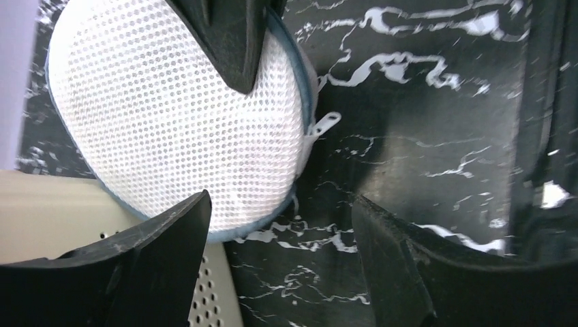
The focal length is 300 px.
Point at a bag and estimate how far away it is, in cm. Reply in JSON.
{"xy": [176, 116], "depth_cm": 16.3}
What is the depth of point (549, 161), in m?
0.180
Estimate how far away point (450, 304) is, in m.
0.061
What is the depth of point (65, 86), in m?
0.169
